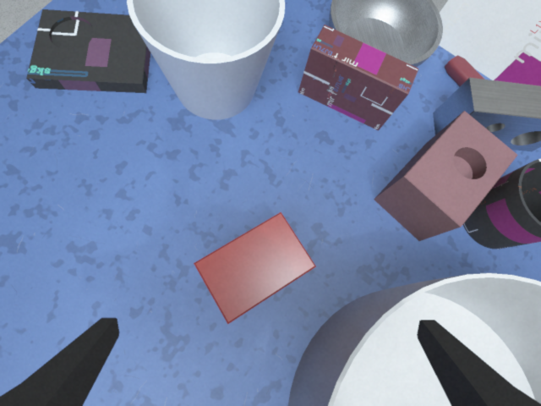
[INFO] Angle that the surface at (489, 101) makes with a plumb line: 90°
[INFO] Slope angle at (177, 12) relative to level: 80°
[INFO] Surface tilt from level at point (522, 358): 87°
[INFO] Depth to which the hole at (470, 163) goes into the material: 0.013 m
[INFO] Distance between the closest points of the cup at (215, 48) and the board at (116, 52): 0.019 m
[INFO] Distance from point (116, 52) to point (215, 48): 0.073 m
